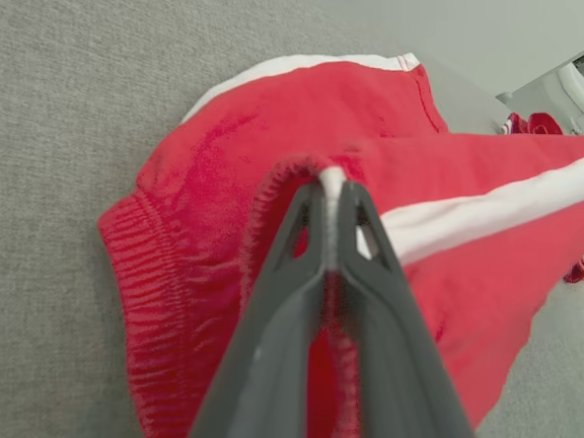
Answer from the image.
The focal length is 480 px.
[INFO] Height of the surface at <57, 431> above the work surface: 0.0 centimetres
